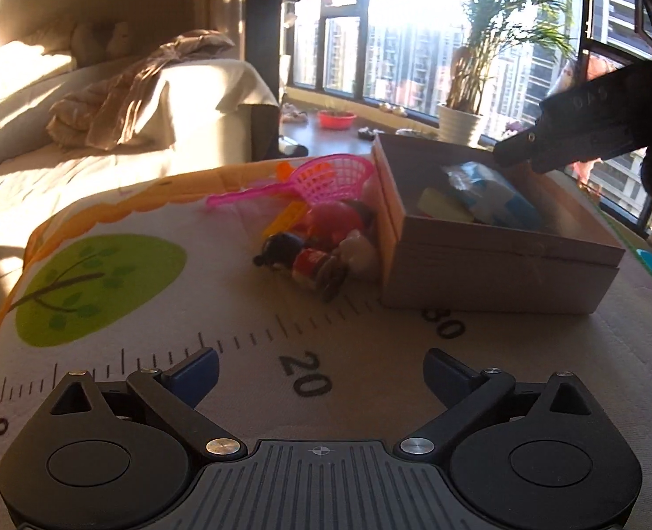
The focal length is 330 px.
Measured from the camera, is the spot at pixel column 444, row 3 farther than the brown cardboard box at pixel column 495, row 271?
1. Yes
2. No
1. Yes
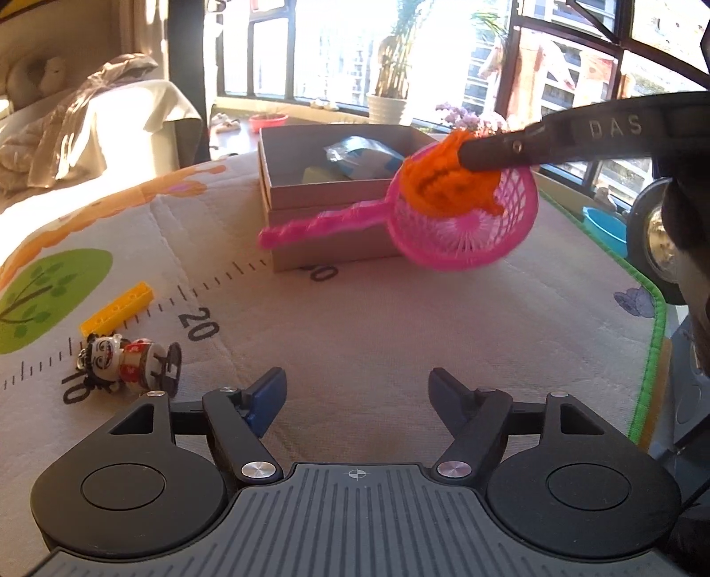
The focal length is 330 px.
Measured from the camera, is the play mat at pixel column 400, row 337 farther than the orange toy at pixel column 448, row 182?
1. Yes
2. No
1. Yes
